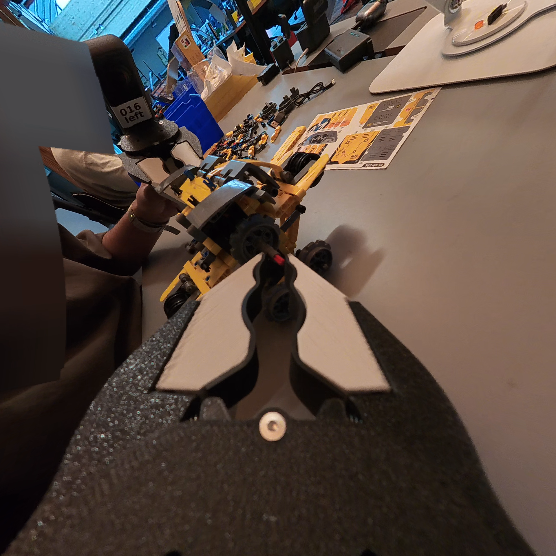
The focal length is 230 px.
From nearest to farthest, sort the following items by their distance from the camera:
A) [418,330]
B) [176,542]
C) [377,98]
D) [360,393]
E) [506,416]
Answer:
[176,542], [360,393], [506,416], [418,330], [377,98]

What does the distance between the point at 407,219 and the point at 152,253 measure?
471 mm

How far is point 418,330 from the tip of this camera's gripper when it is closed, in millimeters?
108

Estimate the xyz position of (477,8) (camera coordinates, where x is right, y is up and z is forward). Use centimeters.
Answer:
(25.2, 34.1, 29.5)

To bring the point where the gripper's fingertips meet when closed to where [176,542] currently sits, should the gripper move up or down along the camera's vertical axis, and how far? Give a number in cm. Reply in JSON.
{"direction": "down", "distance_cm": 5.7}

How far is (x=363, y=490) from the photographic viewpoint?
0.043 m

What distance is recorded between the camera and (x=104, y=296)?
0.339 metres

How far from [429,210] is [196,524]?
0.776 ft

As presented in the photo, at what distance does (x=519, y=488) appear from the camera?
10.5 centimetres

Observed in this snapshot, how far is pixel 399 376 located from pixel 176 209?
0.367 m

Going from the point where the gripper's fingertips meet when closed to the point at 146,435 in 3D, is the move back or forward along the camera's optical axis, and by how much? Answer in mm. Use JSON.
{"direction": "back", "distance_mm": 99}

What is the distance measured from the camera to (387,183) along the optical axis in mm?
241

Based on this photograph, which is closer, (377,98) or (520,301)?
(520,301)

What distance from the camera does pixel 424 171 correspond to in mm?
222

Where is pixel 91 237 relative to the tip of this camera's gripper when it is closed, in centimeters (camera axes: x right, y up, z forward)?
(-32.6, 5.6, 25.6)

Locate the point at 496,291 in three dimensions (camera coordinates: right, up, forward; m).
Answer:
(0.137, -0.009, 0.146)

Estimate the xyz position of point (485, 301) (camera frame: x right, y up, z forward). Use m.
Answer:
(0.130, -0.014, 0.147)

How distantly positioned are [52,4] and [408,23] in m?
7.231

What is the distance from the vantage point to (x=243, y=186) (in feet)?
0.476

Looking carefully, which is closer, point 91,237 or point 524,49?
point 524,49

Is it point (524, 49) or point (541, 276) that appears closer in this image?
point (541, 276)

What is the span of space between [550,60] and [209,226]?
0.326 meters

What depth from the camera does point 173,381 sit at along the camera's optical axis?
6.5cm

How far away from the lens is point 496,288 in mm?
147

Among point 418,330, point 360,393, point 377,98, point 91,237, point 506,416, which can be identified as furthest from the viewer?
point 91,237

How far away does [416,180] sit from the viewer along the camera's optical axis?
0.222m

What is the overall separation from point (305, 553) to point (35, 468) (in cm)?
32.6
